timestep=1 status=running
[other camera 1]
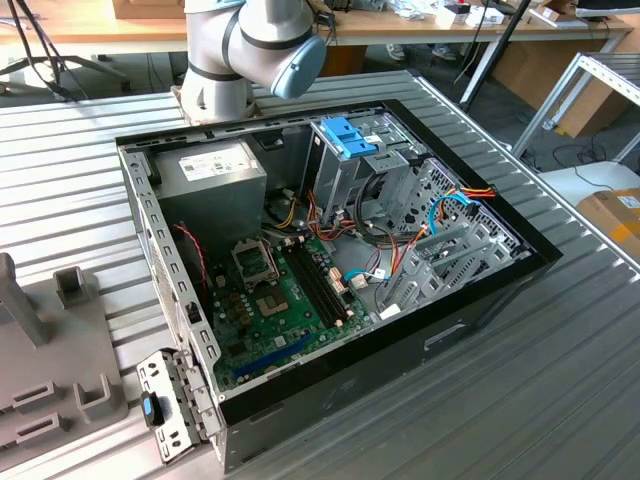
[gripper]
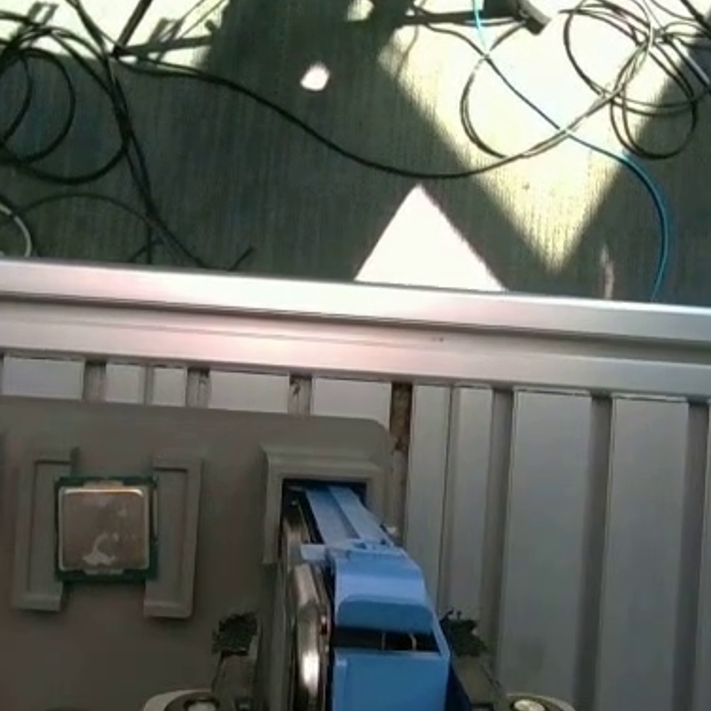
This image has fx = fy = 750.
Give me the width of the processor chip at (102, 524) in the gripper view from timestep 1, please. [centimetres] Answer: ~3.3 cm
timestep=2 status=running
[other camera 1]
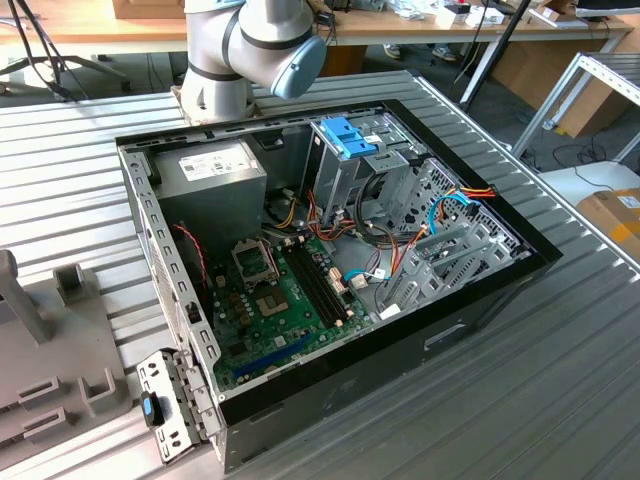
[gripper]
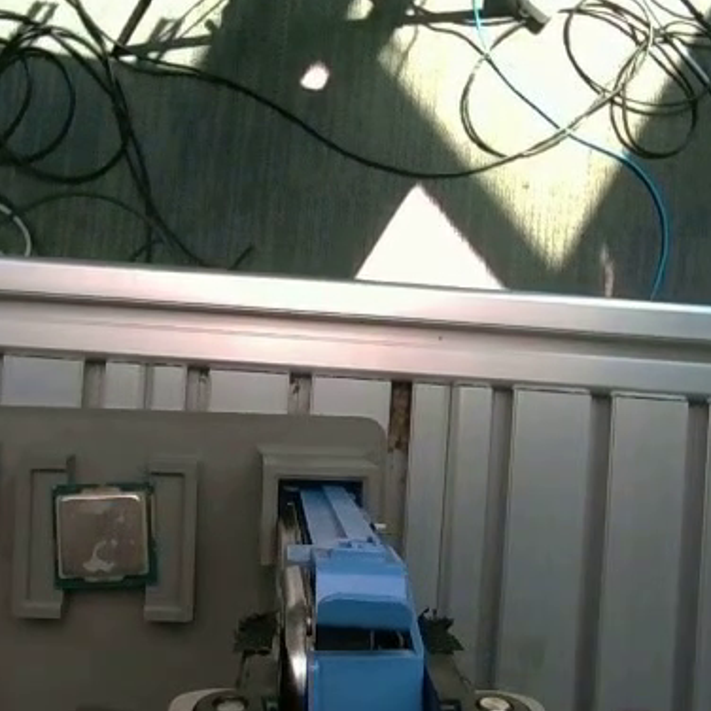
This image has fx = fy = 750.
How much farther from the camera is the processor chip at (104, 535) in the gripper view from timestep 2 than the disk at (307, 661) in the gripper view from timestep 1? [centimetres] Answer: 13.5 cm
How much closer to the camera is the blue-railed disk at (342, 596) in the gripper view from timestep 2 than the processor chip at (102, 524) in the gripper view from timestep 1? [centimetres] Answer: 13.5 cm
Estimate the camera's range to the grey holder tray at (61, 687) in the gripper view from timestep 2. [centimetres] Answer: ~27.8 cm
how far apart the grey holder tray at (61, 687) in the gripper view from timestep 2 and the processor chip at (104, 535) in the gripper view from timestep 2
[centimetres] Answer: ~6.3 cm
